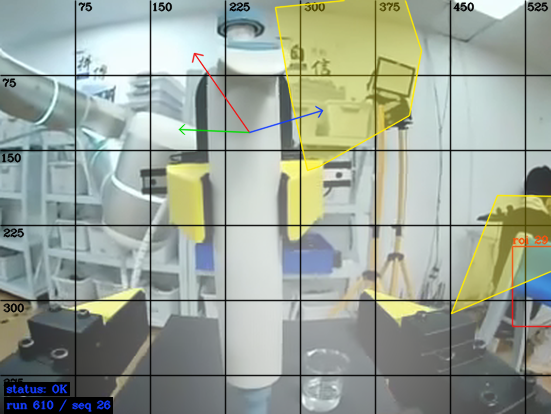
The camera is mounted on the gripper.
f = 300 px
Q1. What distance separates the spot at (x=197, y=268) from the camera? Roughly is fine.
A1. 1.8 m.

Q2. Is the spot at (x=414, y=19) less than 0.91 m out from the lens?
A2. no

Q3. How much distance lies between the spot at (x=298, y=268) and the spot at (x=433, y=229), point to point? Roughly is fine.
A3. Somewhere around 1.4 m.

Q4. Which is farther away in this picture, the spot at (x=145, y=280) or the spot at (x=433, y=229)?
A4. It's the spot at (x=433, y=229).

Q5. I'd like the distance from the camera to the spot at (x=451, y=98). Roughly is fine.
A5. Its depth is about 2.3 m.

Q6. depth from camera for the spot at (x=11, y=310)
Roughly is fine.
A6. It's about 1.6 m away.

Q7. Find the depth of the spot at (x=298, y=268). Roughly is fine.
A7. 1.8 m.

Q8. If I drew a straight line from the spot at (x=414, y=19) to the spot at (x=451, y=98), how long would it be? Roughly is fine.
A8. 0.8 m

